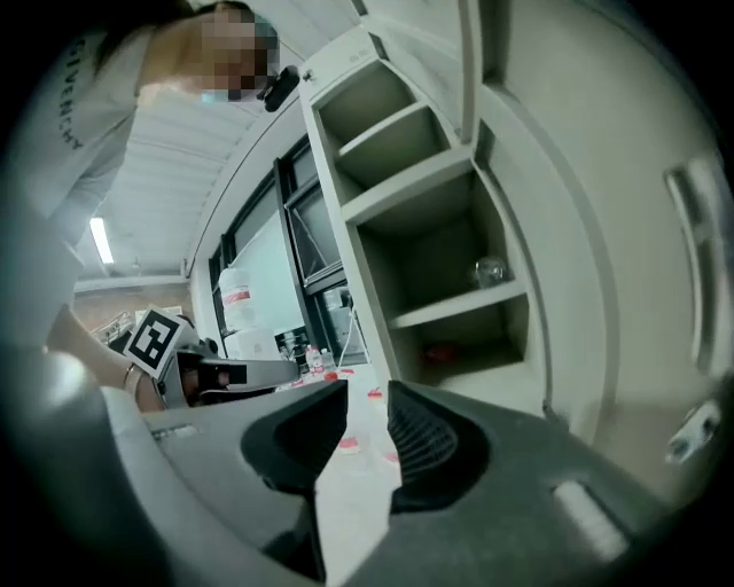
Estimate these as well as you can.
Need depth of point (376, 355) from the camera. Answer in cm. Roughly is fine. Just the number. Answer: 30
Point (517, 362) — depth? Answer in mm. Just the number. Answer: 329
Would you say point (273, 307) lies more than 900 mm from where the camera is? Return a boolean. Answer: true
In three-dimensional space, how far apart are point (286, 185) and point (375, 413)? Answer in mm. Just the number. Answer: 2041
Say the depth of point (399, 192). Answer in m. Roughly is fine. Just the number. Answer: 0.27
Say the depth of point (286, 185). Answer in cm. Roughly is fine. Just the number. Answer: 153
